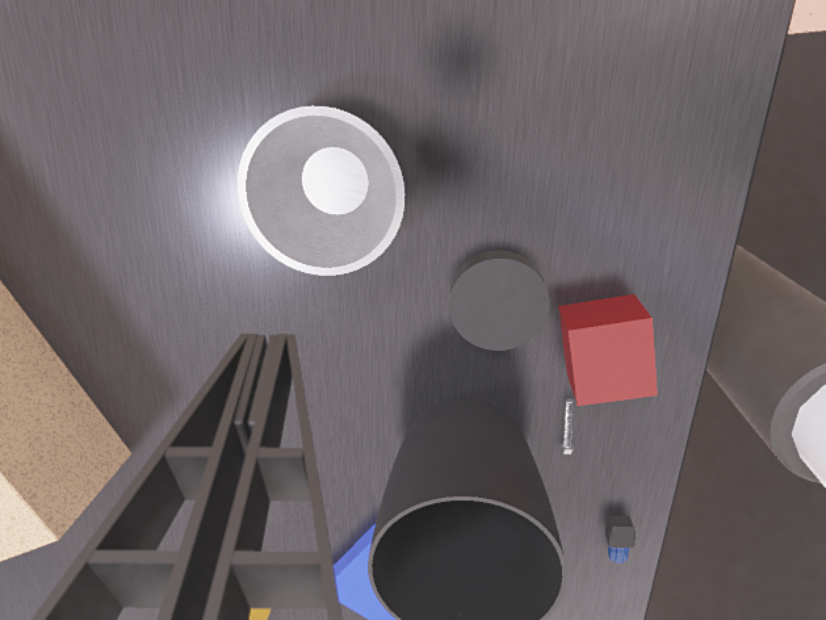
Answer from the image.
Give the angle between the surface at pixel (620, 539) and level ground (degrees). 2
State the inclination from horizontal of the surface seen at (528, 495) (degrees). 88
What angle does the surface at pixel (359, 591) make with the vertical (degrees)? 90
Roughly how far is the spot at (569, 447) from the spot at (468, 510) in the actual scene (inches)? 3
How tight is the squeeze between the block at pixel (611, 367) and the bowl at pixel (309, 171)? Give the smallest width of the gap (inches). 4
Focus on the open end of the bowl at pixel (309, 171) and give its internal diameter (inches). 3
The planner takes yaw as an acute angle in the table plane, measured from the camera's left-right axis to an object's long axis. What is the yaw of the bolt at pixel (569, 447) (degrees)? 87
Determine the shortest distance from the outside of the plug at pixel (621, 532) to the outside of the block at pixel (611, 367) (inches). 4
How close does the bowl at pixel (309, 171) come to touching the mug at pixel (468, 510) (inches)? 4
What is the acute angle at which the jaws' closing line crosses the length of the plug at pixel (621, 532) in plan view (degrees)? 87
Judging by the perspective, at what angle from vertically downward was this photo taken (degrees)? 23
